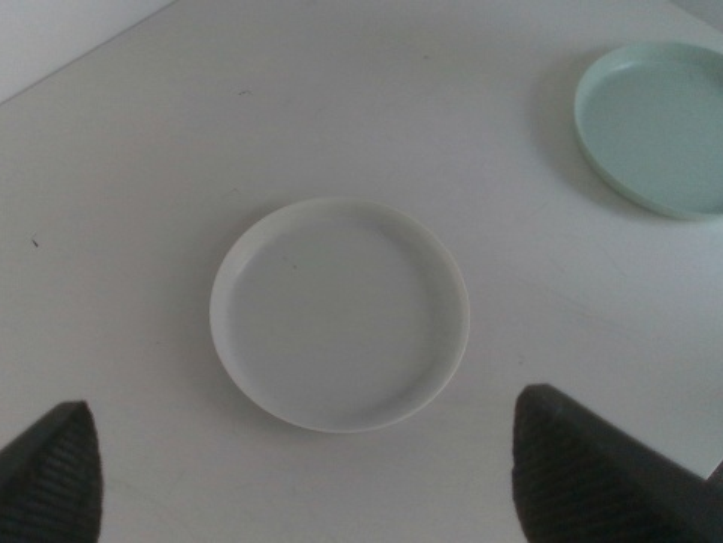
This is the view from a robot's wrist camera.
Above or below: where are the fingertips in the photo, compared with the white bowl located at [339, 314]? Below.
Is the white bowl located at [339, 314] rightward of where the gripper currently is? Yes.
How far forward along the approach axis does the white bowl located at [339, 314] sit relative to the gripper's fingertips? 0.371m.
